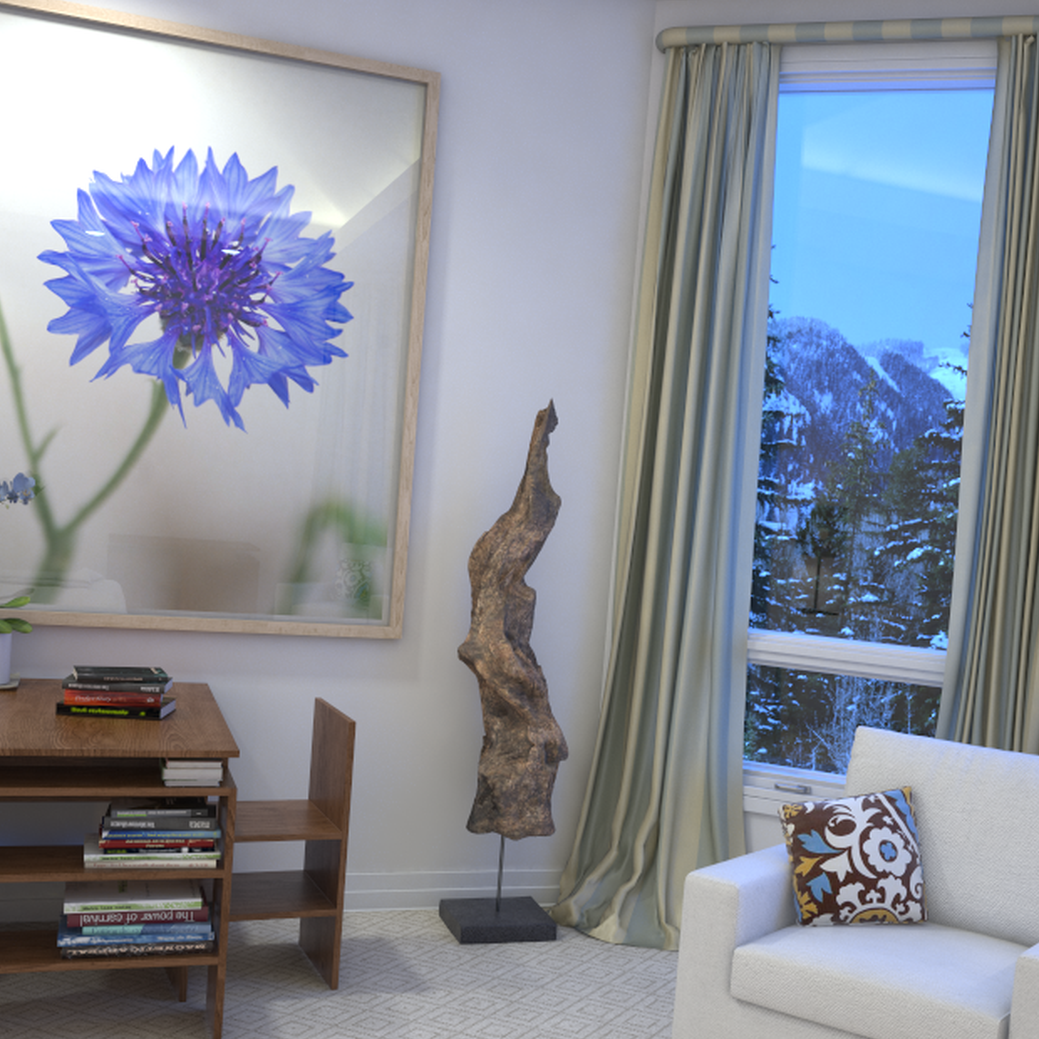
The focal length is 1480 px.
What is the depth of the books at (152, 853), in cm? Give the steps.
Opposite edges: (84, 850), (221, 850)
Physical span ≈ 27.5 cm
Span in the image = 221 − 84 = 137 px
Depth = focal length × physical span / span in the image = 1480 × 27.5 / 137 = 297.1 cm
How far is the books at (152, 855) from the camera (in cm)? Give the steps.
Opposite edges: (84, 851), (221, 851)
Physical span ≈ 27.5 cm
Span in the image = 221 − 84 = 137 px
Depth = focal length × physical span / span in the image = 1480 × 27.5 / 137 = 297.1 cm
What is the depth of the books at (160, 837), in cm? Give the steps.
Opposite edges: (100, 838), (221, 836)
Physical span ≈ 24.2 cm
Span in the image = √((221 − 100)² + (838 − 836)²) = 121 px
Depth = focal length × physical span / span in the image = 1480 × 24.2 / 121 = 296.0 cm
